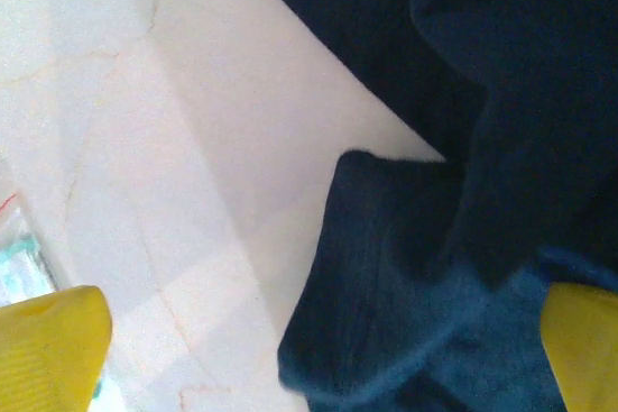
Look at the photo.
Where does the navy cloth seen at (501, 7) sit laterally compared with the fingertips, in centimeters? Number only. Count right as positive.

4.0

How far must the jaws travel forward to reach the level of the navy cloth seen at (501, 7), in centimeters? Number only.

3.4

